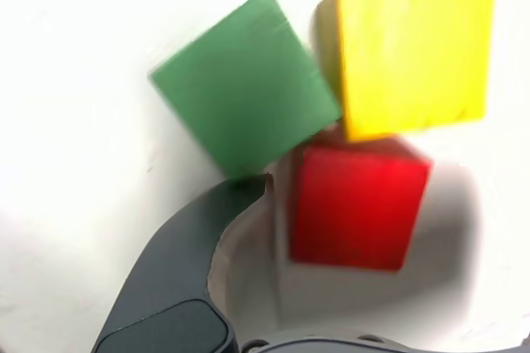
Quick check: width of the green cube at pixel <248, 91>?
(A) 0.040 m
(B) 0.018 m
-> (A)
